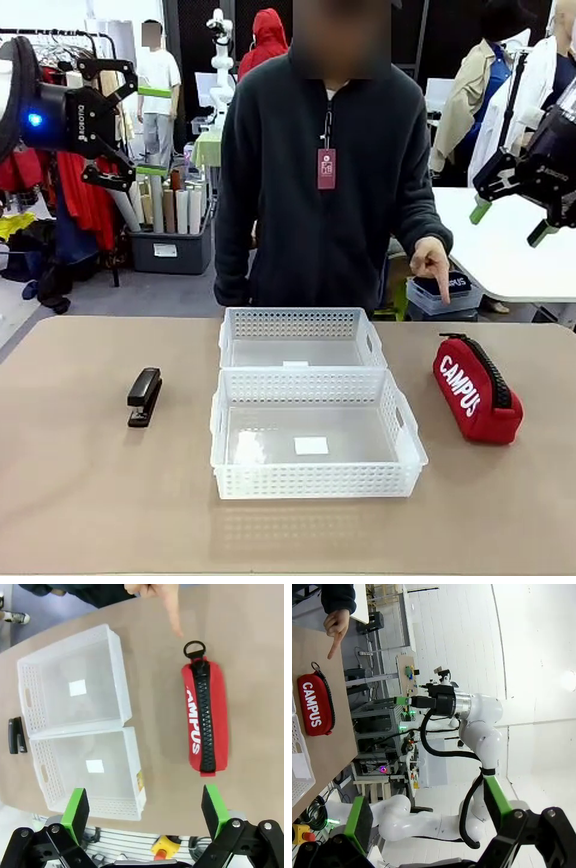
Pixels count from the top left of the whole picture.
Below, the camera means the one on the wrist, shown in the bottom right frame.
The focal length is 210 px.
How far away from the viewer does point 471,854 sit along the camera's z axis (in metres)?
2.454

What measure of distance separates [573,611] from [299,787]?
17.085ft

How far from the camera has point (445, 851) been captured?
257.2 centimetres

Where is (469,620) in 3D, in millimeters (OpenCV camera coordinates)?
(720, -2048, 3805)

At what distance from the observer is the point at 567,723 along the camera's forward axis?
4.131m

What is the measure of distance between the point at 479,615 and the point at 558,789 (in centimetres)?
375.4

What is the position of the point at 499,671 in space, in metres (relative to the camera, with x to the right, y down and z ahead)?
(1.306, -1.071, 4.054)

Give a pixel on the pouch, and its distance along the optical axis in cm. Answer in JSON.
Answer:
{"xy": [315, 705], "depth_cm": 63.1}

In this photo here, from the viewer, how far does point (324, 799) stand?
0.853 metres

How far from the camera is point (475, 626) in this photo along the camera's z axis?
383.1 cm

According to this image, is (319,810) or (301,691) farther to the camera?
(319,810)

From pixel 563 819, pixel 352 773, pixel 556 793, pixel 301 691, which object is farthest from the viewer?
pixel 556 793

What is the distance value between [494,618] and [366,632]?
2445mm

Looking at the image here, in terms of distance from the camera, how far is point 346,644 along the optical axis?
2.822 meters

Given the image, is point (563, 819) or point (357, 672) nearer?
point (563, 819)

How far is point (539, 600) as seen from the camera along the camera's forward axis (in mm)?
3498

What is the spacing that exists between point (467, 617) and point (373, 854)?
4078mm

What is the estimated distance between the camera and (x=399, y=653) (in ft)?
13.646
